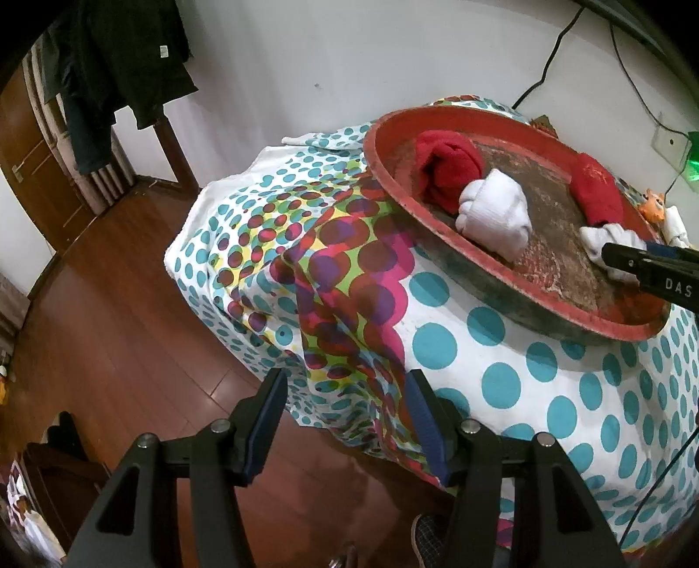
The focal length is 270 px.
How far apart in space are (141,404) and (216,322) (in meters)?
0.68

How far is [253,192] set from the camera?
42.7cm

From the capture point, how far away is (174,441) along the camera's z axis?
67 mm

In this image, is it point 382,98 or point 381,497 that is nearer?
point 382,98

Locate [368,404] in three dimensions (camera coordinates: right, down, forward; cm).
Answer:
(2.6, 11.2, 27.7)

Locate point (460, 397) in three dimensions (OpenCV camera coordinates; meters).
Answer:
(0.057, 0.047, 0.118)

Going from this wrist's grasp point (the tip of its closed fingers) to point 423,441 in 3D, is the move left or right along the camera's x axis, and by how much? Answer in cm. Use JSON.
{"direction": "right", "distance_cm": 2.9}

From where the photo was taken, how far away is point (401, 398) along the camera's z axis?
6.62 inches

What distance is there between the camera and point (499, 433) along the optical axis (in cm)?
10.7

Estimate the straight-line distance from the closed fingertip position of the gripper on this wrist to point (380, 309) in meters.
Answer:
0.04

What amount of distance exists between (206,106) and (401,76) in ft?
2.39

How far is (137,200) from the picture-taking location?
1470mm

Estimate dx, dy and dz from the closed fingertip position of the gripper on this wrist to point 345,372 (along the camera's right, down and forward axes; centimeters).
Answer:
(0.1, 2.9, 10.7)

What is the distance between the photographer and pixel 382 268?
15.8cm

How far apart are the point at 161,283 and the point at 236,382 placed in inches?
24.73

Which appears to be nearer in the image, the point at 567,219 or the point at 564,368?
the point at 564,368

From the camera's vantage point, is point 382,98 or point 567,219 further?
point 382,98

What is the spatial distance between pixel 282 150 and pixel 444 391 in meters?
0.58

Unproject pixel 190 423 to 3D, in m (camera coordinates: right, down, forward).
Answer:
(-0.481, 0.379, 0.673)

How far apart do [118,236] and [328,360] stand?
1.86m

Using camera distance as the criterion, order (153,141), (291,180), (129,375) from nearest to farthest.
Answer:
(291,180) → (129,375) → (153,141)

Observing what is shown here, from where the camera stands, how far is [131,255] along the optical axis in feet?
3.70

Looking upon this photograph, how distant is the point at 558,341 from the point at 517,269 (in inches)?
2.20

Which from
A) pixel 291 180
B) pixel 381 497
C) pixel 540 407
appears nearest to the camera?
pixel 540 407

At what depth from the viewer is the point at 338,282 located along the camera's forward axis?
15.8 centimetres

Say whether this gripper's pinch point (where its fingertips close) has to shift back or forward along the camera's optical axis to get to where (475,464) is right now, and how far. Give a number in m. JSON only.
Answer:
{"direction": "back", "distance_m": 0.074}

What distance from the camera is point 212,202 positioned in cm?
43.1
